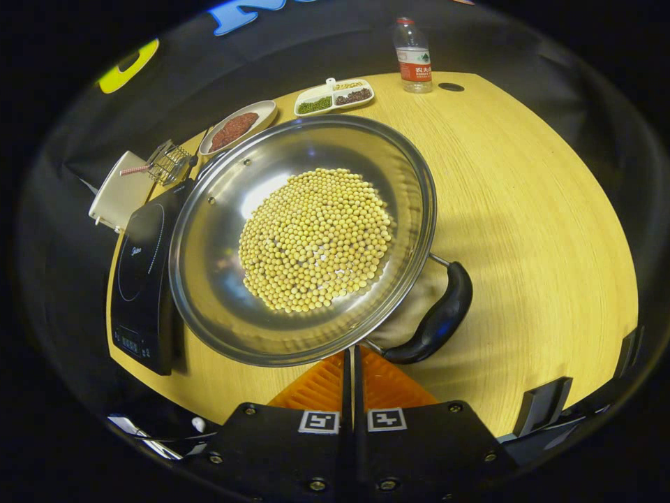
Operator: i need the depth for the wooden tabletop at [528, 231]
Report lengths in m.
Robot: 0.17 m
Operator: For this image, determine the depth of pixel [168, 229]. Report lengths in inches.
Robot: 11 in
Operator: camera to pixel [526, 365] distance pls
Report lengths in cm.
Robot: 12 cm
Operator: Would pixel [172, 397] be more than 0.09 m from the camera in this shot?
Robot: yes
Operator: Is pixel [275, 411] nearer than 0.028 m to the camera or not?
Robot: no
